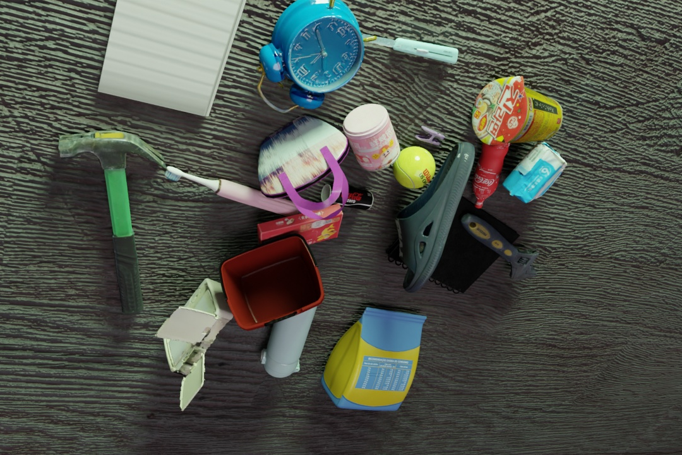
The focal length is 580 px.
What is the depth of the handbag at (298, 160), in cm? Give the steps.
Edge pixels: (309, 115), (309, 217)
Real size ≈ 13.9 cm
Size in pixels = 217 - 115 = 102 px
Distance = focal length * real size / size in pixels = 580 * 13.9 / 102 = 79.0 cm
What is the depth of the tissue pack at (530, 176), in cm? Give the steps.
Edge pixels: (554, 150), (513, 196)
Real size ≈ 10.3 cm
Size in pixels = sqrt((554 - 513)^2 + (196 - 150)^2) = 62 px
Distance = focal length * real size / size in pixels = 580 * 10.3 / 62 = 96.4 cm
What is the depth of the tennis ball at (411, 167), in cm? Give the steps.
Edge pixels: (414, 146), (414, 189)
Real size ≈ 6.8 cm
Size in pixels = 189 - 146 = 43 px
Distance = focal length * real size / size in pixels = 580 * 6.8 / 43 = 91.7 cm
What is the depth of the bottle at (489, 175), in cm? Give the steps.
Edge pixels: (496, 144), (477, 208)
Real size ≈ 11.2 cm
Size in pixels = sqrt((496 - 477)^2 + (208 - 144)^2) = 67 px
Distance = focal length * real size / size in pixels = 580 * 11.2 / 67 = 97.0 cm
